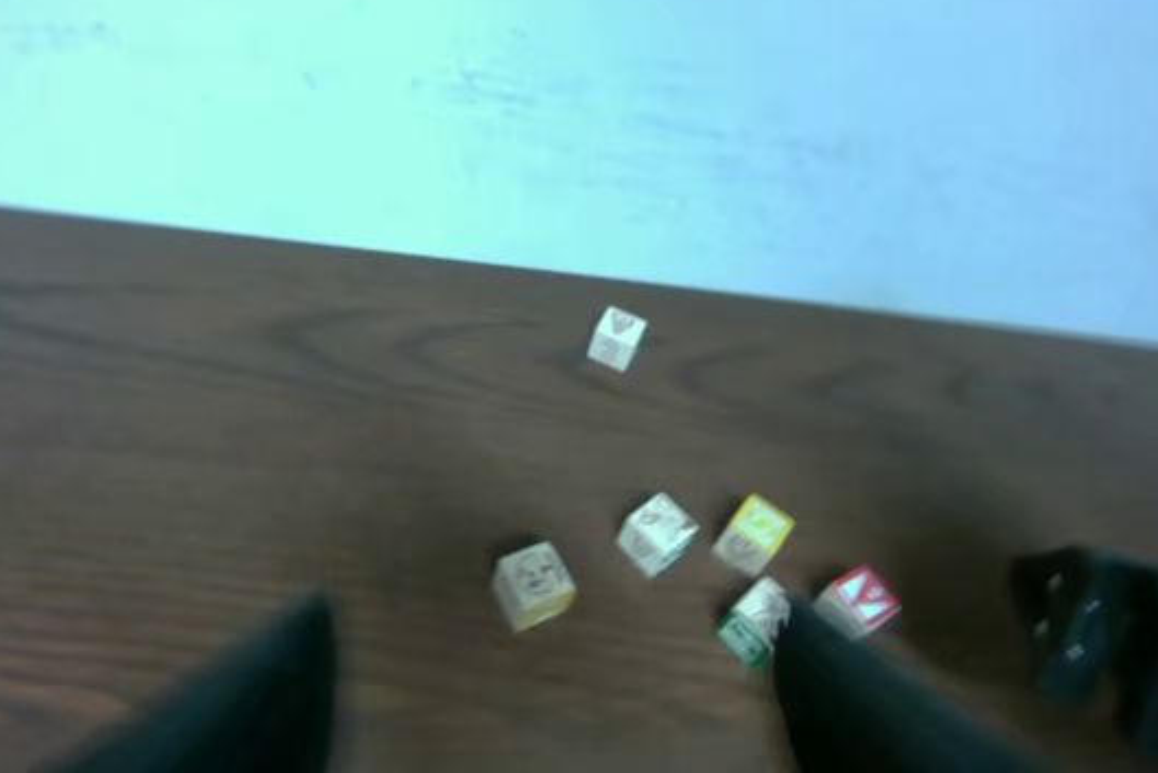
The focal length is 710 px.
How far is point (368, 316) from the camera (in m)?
0.508
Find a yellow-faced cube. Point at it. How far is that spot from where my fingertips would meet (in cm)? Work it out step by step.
Where the fingertips would meet: pixel (551, 631), depth ≈ 9.5 cm
Yellow-faced cube: pixel (758, 531), depth ≈ 41.3 cm
Forward = object depth − fingertip depth = 41.3 − 9.5 = 31.8 cm
Right of the fingertips ≈ 11.7 cm
Down from the fingertips ≈ 5.4 cm
Straight-line distance = √(forward² + right² + down²) = √(31.8² + 11.7² + 5.4²) = 34.3 cm
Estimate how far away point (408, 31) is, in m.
0.438
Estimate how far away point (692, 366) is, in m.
0.542
